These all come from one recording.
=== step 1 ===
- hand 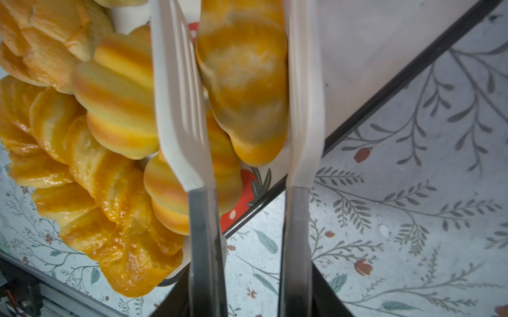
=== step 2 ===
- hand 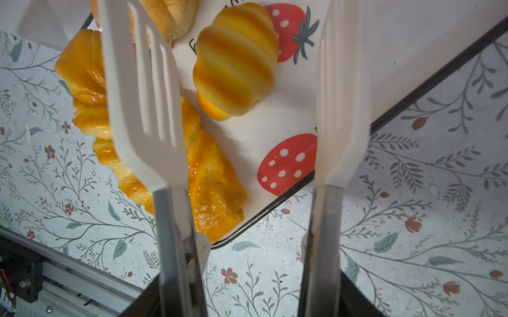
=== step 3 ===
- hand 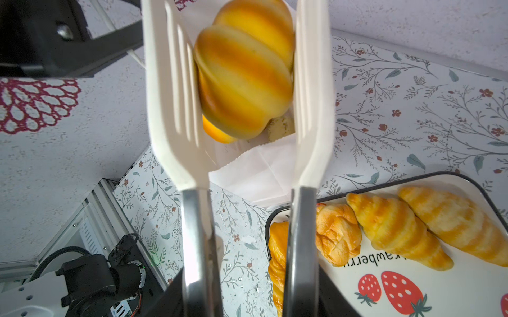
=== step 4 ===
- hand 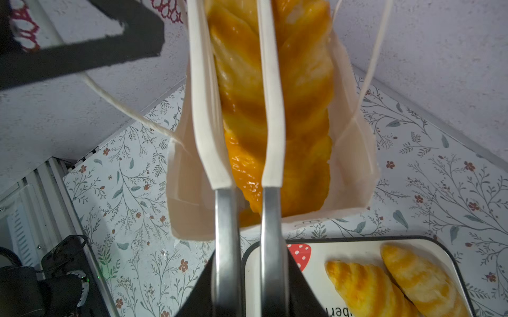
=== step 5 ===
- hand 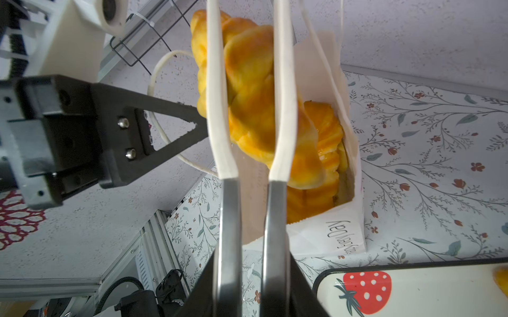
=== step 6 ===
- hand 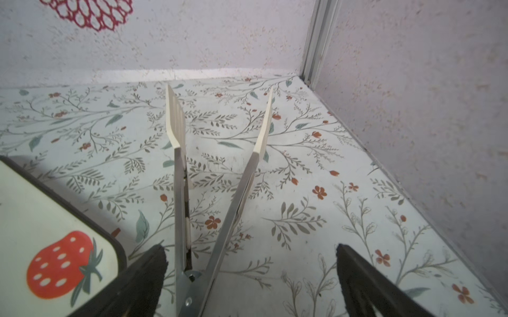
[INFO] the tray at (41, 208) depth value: 17.2 centimeters
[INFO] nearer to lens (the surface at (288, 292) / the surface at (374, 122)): the surface at (288, 292)
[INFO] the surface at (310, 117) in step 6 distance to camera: 32.3 centimeters
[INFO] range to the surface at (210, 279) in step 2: 20.0 centimeters
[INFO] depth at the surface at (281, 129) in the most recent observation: 29.5 centimeters
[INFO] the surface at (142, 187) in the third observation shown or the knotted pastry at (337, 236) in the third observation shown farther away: the surface at (142, 187) in the third observation shown
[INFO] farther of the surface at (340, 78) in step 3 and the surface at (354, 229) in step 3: the surface at (340, 78) in step 3
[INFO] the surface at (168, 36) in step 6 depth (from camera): 37.6 centimeters
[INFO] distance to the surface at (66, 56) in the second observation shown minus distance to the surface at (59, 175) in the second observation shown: -7.6 centimeters
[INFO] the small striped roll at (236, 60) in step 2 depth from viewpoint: 12.2 centimeters
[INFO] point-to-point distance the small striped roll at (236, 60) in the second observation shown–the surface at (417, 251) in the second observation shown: 20.8 centimeters
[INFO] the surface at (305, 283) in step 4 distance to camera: 7.0 centimeters
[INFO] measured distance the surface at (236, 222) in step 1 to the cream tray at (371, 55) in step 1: 13.9 centimeters
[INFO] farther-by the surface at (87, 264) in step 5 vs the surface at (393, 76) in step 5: 10.5 centimeters
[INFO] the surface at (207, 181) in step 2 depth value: 14.6 centimeters
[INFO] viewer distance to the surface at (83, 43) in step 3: 10.4 centimeters
